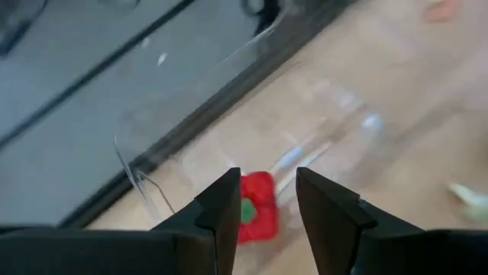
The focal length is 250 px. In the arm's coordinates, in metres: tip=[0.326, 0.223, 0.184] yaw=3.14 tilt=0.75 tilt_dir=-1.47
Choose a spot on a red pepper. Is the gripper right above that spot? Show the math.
Red pepper: pixel (256, 208)
Spot straight below the gripper: (271, 212)
Gap right in the image ≈ -0.013 m
Gap up in the image ≈ 0.003 m
Image right, in the arm's axes = (cos(yaw), sin(yaw)) = (cos(3.14), sin(3.14)) = (-1.000, 0.002)
Image up, in the arm's axes = (-sin(yaw), cos(yaw)) = (-0.002, -1.000)
Move = gap right × image right + gap up × image up = -0.013 × (-1.000, 0.002) + 0.003 × (-0.002, -1.000) = (0.013, -0.003) m
Goal = tip + move = (0.326, 0.223) + (0.013, -0.003) = (0.339, 0.220) m
Length of the move = √(0.013² + (-0.003)²) = 0.013 m
Lined up (within 0.02 m)? 0.013 < 0.02, so yes
